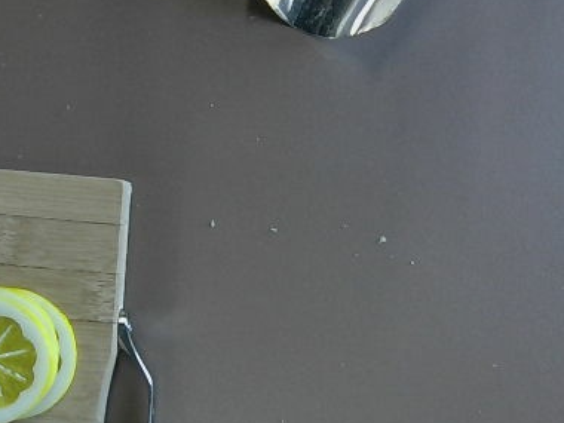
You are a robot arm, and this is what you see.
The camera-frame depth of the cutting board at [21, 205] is 11.9 in.
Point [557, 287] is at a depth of 13.1 in.
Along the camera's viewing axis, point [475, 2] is 13.0 in out.
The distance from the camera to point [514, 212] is 13.1 in.
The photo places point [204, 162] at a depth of 12.7 in.
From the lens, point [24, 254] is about 11.9 in away.
